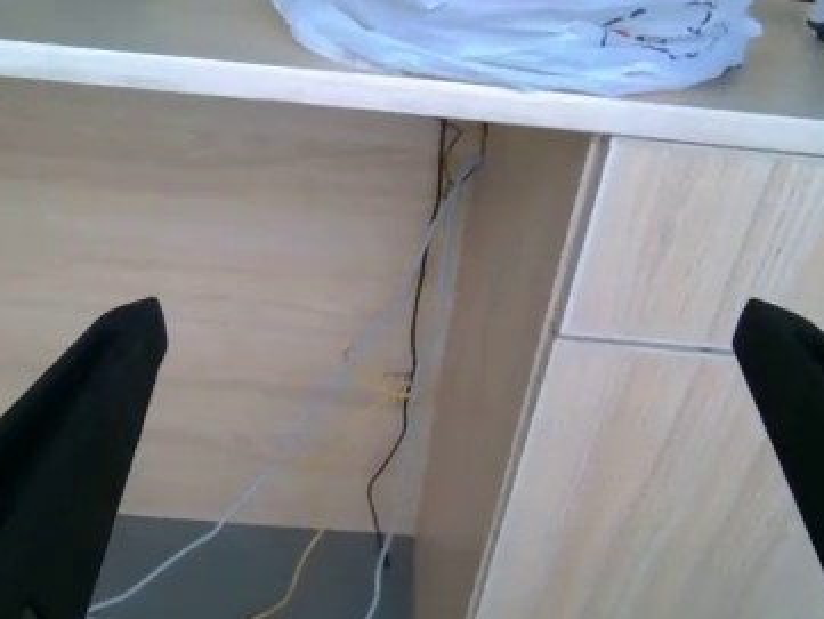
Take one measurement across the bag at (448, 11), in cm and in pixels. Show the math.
Physical span ≈ 23.8 cm
Opposite edges: (277, 11), (749, 11)
Span in pixels = 749 - 277 = 472 px
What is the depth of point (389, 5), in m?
0.333
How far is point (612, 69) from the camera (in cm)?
35.0
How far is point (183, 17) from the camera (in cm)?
41.3
